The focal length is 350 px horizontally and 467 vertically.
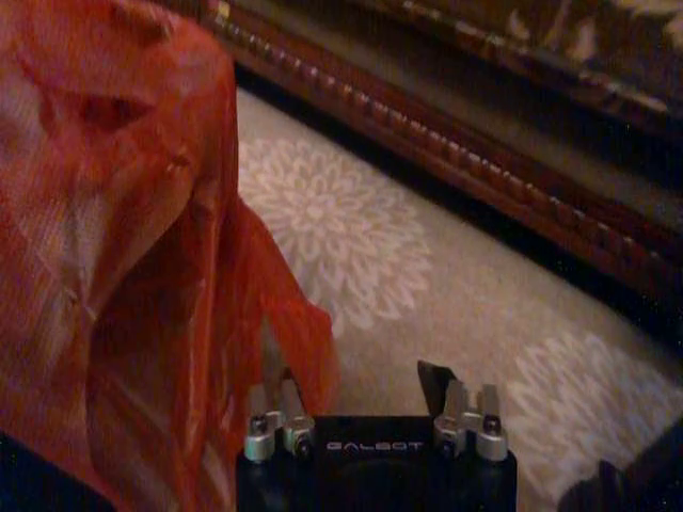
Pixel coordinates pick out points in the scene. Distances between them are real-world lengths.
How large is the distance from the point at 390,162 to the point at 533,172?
33.1cm

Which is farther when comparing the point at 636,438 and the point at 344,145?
the point at 344,145

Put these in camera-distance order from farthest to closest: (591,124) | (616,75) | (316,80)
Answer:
(316,80) → (591,124) → (616,75)

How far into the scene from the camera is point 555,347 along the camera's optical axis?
22.40 inches

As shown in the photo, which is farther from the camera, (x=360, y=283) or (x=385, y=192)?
(x=385, y=192)

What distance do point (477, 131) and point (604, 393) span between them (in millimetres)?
375

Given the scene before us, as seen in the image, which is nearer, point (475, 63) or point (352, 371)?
point (352, 371)

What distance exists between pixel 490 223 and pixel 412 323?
1.147 ft

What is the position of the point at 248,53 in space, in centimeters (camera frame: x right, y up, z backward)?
(-21.5, 34.8, -76.5)

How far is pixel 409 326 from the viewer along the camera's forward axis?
52.6cm

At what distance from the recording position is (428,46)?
1.985ft

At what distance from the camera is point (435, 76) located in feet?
2.042

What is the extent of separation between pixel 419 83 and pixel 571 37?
0.252 meters

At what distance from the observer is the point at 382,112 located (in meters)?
0.677

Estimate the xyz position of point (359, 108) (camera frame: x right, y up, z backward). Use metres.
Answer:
(0.028, 0.232, -0.693)

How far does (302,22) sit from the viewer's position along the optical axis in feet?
2.295

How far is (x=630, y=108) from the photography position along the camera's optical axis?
17.62 inches

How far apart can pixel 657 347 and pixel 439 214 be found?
43.1 cm

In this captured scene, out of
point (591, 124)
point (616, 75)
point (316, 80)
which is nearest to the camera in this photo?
point (616, 75)

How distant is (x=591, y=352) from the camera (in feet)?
1.908

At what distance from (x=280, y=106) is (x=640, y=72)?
0.713 meters

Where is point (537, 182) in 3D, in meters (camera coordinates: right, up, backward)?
(0.333, 0.104, -0.598)

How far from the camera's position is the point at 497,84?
0.577 meters
